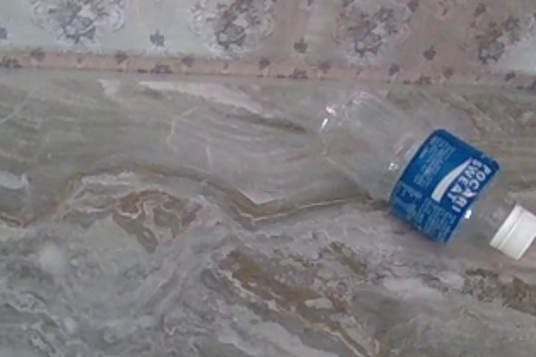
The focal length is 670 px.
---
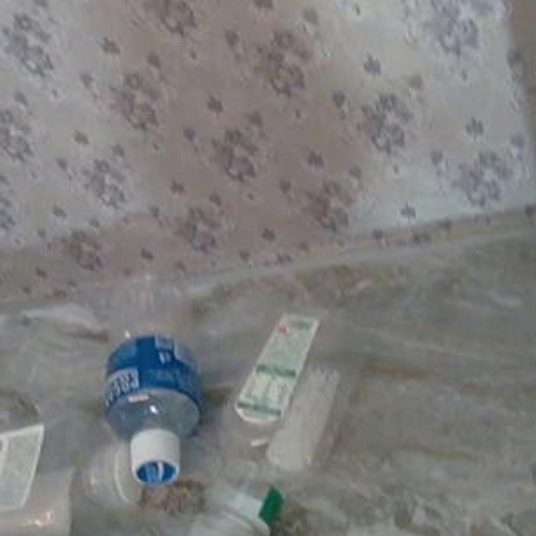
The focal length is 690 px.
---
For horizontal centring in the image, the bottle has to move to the right.
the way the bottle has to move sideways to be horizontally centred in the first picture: left.
